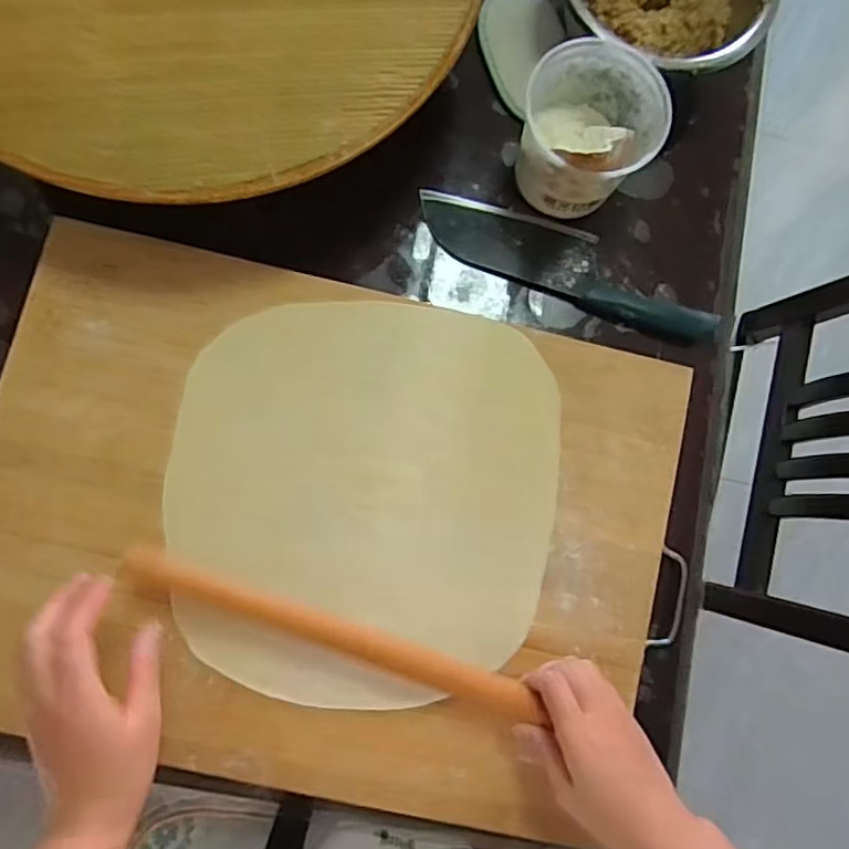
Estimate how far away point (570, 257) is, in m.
0.583
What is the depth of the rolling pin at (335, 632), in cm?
46.6
